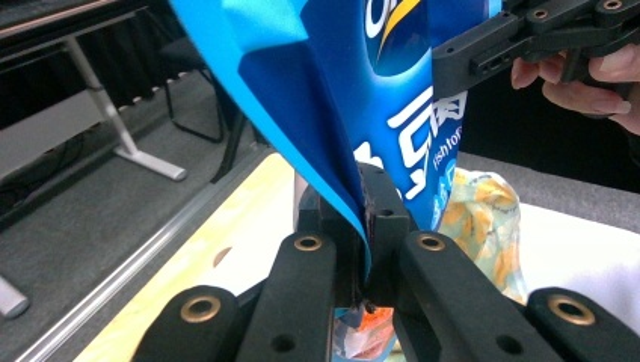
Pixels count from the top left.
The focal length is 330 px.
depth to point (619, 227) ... 45.9 in.
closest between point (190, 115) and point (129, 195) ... Point (129, 195).
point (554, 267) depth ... 16.1 in.
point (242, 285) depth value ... 16.7 in.
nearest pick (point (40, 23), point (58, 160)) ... Point (40, 23).
